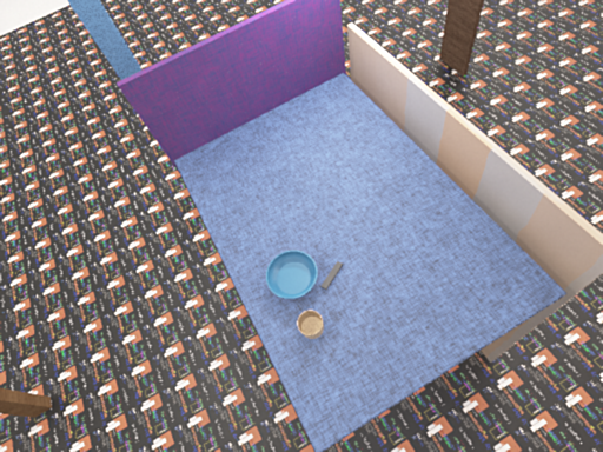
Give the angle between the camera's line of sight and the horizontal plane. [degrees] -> 59
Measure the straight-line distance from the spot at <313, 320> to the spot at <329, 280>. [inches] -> 4.6
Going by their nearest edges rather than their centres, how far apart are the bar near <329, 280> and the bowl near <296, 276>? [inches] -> 0.8
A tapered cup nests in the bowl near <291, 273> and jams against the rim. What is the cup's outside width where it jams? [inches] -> 5.4
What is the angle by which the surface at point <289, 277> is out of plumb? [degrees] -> 90
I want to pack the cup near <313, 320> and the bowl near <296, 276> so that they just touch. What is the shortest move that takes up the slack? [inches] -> 1.8
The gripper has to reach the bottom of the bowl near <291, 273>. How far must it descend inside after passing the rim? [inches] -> 1.2
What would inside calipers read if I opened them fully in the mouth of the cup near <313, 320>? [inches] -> 2.5
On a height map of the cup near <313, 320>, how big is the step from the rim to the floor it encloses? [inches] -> 1.7
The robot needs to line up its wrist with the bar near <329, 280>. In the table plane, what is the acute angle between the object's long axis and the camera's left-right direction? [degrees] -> 55
